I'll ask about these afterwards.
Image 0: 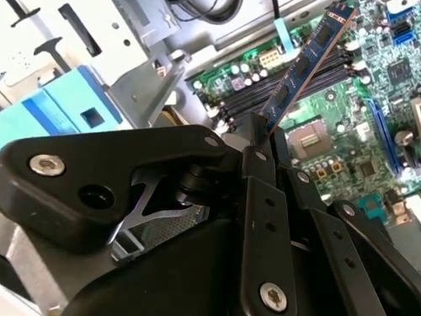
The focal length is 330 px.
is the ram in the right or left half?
right
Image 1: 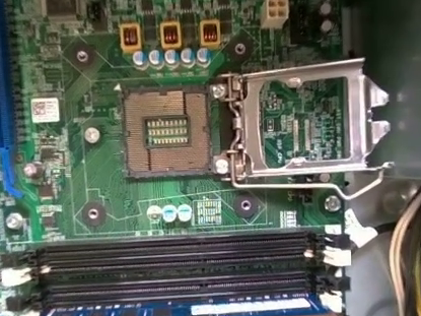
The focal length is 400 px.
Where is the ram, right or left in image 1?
left
